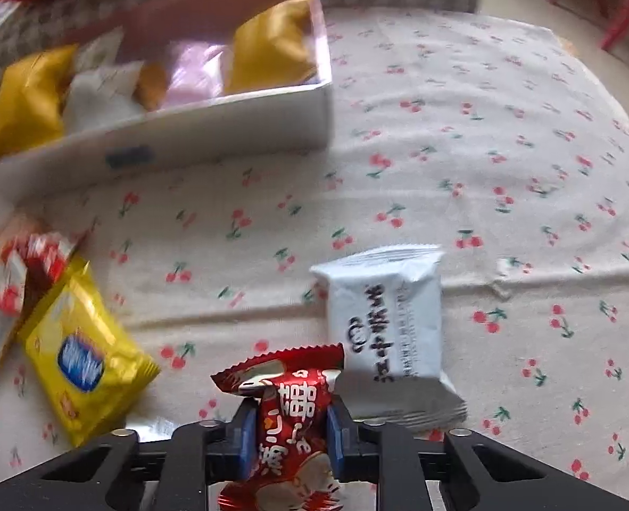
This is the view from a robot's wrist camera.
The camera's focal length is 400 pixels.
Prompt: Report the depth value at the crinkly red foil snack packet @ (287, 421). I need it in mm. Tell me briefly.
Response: Close to 107 millimetres.

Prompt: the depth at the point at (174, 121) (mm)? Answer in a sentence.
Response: It's roughly 197 millimetres from the lens.

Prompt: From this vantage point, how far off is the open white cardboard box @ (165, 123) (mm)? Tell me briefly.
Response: Close to 196 millimetres.

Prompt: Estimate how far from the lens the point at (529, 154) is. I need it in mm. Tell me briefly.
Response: Looks like 219 millimetres.

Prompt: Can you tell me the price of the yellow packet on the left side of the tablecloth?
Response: No, the photo can't show its price.

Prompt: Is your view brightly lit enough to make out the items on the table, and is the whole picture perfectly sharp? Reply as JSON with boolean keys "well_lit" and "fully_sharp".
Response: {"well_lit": true, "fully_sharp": false}

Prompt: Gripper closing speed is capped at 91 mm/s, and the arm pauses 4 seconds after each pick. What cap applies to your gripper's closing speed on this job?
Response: 91 mm/s

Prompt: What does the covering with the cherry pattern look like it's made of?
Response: It looks like it's made of thin fabric, though it could be a plastic-coated cloth.

